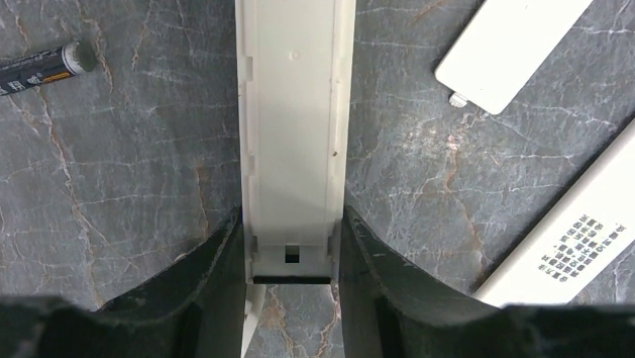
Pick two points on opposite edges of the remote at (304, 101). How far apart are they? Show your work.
True size ≈ 2.9 cm
Opposite edges: (238, 101), (349, 101)
Size in the image = 349 - 238 = 111 px
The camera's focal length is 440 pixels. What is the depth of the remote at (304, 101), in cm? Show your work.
Distance from the camera = focal length × true size / size in the image = 440 × 2.9 / 111 = 11.5 cm
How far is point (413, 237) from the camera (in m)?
0.153
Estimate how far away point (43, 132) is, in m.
0.149
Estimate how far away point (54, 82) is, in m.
0.141
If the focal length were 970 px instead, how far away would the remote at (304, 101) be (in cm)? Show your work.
Distance from the camera = focal length × true size / size in the image = 970 × 2.9 / 111 = 25.3 cm
